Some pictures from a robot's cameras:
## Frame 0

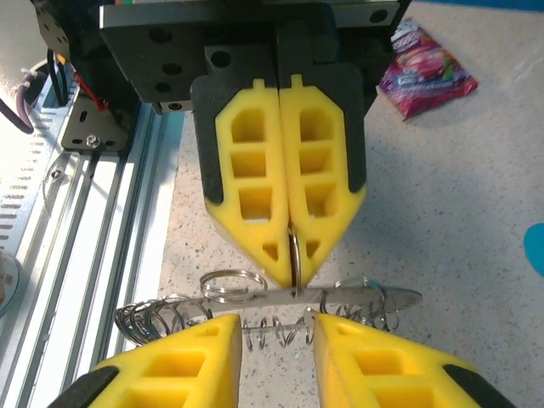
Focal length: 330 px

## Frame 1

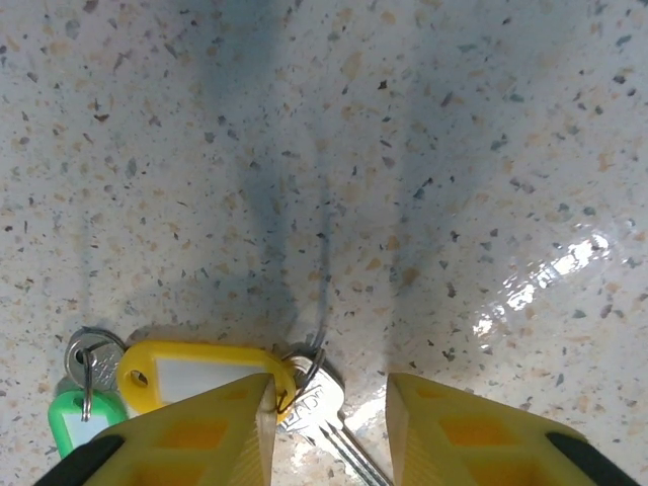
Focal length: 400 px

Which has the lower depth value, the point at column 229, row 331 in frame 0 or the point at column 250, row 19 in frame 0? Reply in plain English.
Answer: The point at column 229, row 331 in frame 0, by the look of it.
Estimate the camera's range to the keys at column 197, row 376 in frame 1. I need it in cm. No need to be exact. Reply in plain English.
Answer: The keys at column 197, row 376 in frame 1 sits about 11 cm away.
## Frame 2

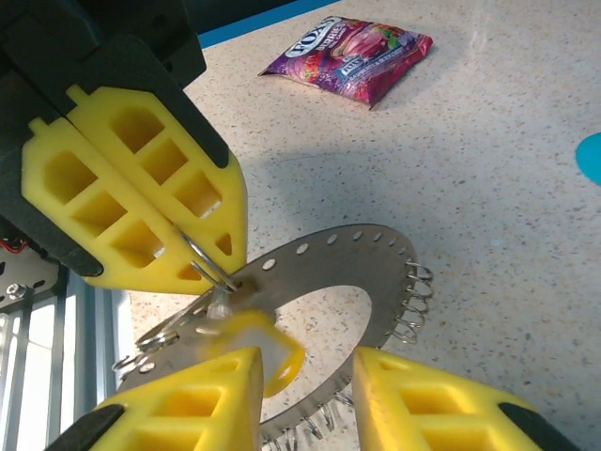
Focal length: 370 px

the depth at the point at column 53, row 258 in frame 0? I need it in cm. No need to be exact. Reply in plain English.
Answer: Estimated at 31 cm.
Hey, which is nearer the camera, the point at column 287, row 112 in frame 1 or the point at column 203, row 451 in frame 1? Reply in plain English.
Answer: The point at column 203, row 451 in frame 1 is closer.
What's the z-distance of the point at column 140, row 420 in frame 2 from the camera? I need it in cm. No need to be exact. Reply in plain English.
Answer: 6 cm from the camera.
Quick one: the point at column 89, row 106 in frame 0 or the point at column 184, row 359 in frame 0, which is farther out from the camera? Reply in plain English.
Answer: Looks like the point at column 89, row 106 in frame 0.
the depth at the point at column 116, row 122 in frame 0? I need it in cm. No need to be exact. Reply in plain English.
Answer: Estimated at 37 cm.
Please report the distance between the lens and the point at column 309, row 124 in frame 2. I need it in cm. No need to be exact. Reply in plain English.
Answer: Estimated at 39 cm.
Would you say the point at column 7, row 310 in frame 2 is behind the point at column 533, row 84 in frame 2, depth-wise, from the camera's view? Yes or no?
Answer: no
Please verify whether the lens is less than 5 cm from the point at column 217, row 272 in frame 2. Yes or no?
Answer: no
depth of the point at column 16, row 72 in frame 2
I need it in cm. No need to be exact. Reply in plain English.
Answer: It's about 9 cm away.
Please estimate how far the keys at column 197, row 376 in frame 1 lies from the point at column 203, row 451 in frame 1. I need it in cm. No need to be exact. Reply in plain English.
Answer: ~5 cm
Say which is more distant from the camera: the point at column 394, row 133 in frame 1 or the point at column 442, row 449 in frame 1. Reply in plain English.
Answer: The point at column 394, row 133 in frame 1 is further.
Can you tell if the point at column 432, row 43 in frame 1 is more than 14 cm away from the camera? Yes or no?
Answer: no
